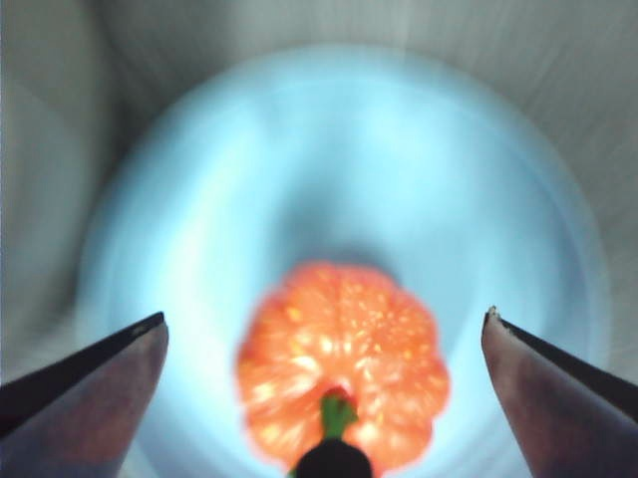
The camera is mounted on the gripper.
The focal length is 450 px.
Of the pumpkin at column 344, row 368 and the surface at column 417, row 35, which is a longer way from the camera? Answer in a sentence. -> In terms of distance to the camera, between the pumpkin at column 344, row 368 and the surface at column 417, row 35 the larger belongs to the surface at column 417, row 35.
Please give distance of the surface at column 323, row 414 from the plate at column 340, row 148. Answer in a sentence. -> The straight-line distance between the surface at column 323, row 414 and the plate at column 340, row 148 is 11.2 cm.
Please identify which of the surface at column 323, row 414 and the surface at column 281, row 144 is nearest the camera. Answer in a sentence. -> Out of the surface at column 323, row 414 and the surface at column 281, row 144, closest to the camera is the surface at column 323, row 414.
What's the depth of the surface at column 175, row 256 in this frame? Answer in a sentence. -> The scene depth at the surface at column 175, row 256 is 19.9 cm.
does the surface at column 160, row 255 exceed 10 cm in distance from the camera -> yes
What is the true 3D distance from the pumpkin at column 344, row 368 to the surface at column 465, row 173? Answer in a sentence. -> The distance from the pumpkin at column 344, row 368 to the surface at column 465, row 173 is 10.2 cm.
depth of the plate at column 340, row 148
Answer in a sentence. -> Looking through the camera, the plate at column 340, row 148 is about 20.0 cm away.
